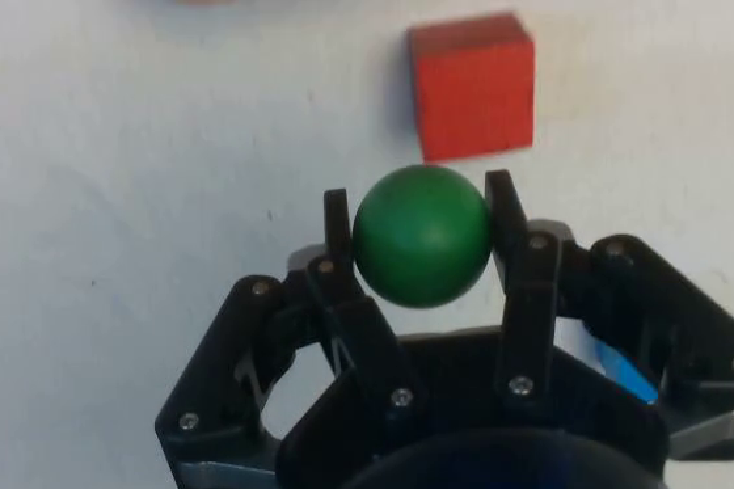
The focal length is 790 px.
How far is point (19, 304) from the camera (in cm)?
47.2
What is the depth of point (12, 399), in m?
0.514
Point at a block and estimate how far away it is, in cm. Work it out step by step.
Pixel: (472, 64)
Edges: (415, 96), (533, 77)
Size in the image = √((533 - 415)² + (96 - 77)²) = 120 px
True size ≈ 5.1 cm
Depth = focal length × true size / size in the image = 790 × 5.1 / 120 = 33.6 cm
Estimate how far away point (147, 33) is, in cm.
38.2
